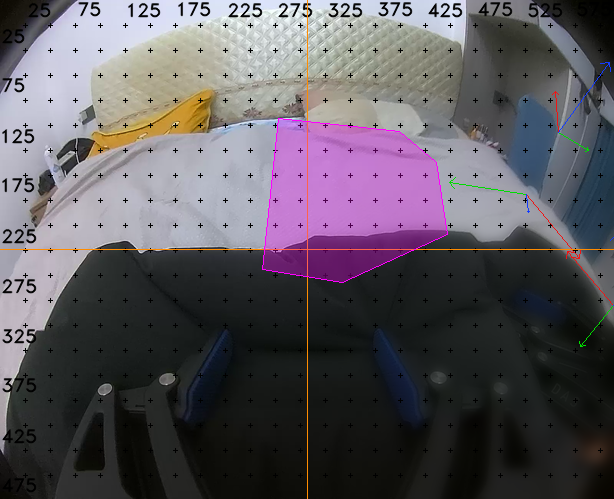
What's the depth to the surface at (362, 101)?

65.4 centimeters.

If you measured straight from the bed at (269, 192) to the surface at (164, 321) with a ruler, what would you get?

31.4 centimeters.

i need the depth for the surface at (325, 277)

12.9 centimeters.

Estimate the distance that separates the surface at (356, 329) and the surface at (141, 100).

115.8 centimeters.

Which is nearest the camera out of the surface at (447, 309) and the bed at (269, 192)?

The surface at (447, 309).

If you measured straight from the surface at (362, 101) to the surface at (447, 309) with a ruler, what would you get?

81.1 centimeters.

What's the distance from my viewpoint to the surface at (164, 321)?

11.0 centimeters.

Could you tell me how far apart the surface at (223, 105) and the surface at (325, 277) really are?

97.3 centimeters.

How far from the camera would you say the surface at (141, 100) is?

62.3 centimeters.

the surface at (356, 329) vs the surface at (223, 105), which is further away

The surface at (223, 105).

